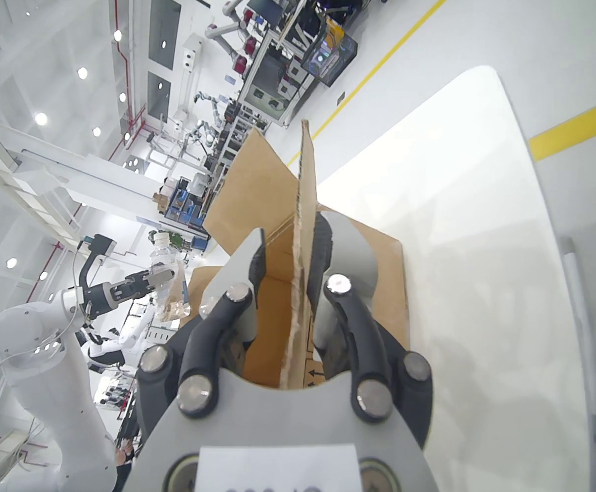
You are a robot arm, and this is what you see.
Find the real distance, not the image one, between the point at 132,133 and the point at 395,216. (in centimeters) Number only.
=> 860.6
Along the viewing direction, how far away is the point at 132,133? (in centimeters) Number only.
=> 653.9
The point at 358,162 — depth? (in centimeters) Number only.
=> 53.1
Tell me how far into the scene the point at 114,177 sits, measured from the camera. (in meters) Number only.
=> 5.436
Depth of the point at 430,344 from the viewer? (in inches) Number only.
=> 10.7
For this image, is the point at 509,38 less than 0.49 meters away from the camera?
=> no
